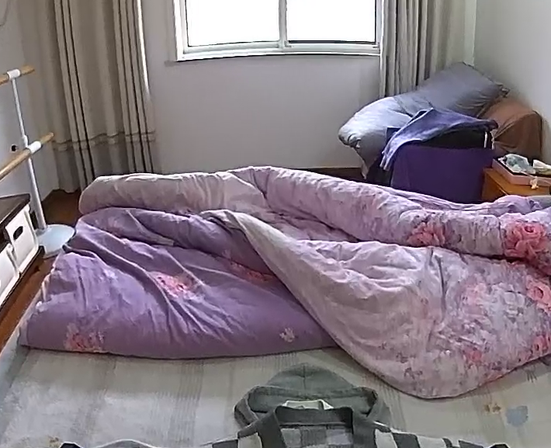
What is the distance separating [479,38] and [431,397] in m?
3.667

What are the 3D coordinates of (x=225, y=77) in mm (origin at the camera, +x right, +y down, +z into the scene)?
(-414, -1248, 3859)

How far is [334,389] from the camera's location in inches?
44.10

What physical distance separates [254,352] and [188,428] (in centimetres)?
29.7

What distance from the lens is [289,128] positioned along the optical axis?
4029 mm

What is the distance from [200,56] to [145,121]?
71.0 cm

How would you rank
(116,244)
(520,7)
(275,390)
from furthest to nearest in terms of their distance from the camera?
(520,7) → (116,244) → (275,390)

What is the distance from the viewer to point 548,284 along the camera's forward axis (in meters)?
1.284

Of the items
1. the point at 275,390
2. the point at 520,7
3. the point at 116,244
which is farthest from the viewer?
the point at 520,7

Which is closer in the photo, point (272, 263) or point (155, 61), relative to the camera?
point (272, 263)

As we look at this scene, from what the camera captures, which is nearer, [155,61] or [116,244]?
[116,244]

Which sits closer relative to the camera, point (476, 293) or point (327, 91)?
point (476, 293)

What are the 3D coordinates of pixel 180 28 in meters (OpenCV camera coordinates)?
(-0.791, -1.696, 3.759)

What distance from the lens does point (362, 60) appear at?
12.562ft

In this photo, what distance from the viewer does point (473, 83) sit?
3.240 m

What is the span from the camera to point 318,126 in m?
4.032

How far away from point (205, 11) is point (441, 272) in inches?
132.85

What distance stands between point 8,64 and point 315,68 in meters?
2.534

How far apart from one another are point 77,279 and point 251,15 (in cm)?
315.3

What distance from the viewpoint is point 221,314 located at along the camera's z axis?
126.7 cm

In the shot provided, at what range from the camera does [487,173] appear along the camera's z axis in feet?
9.351

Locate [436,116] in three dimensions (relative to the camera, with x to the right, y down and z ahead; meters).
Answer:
(1.062, -0.757, 3.013)

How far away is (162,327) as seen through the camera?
123.0cm
